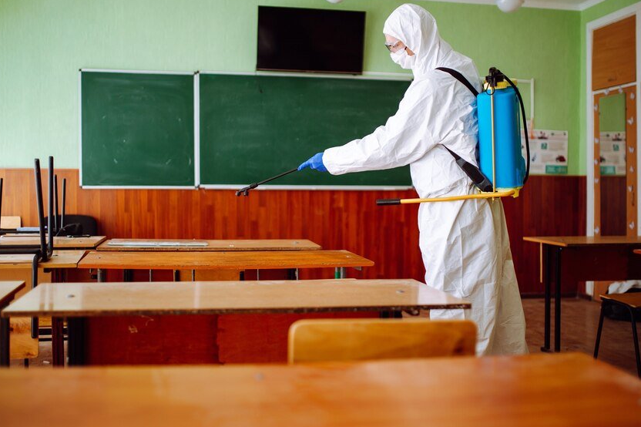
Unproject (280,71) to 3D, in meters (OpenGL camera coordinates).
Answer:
(-0.34, 1.18, -4.77)

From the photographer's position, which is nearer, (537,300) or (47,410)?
(47,410)

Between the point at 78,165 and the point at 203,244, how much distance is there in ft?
6.41

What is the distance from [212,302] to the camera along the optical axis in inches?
62.1

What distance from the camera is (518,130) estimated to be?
2.30 meters

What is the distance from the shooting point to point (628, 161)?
491 centimetres

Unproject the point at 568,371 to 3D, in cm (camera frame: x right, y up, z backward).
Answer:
(45, -29, -105)

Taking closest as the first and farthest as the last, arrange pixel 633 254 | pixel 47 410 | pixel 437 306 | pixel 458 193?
pixel 47 410, pixel 437 306, pixel 458 193, pixel 633 254

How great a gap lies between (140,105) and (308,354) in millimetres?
3873

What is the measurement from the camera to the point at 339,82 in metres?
4.88

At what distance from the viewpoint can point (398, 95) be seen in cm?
499

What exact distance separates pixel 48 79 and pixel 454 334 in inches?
168

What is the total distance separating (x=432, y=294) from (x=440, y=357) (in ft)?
1.89

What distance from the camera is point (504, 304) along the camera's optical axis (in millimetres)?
2466

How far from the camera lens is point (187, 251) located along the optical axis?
293 cm

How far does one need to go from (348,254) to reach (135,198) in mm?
2405

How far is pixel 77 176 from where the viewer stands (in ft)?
14.9

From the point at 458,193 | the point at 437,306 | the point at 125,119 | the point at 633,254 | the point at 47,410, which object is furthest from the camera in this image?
the point at 125,119

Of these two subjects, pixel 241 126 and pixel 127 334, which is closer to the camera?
pixel 127 334

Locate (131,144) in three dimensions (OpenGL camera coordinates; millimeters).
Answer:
(-1500, 547, -4572)

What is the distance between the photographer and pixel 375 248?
502 cm

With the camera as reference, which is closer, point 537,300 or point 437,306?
point 437,306

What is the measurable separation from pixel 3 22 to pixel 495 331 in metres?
4.21
